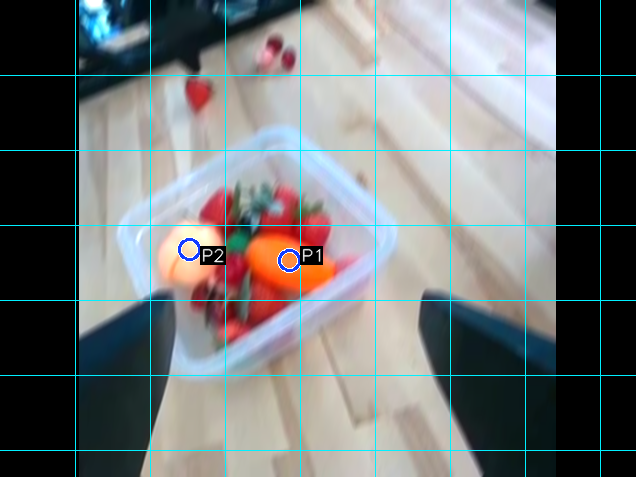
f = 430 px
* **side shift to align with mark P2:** 7.5 cm left
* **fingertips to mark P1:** 21.0 cm
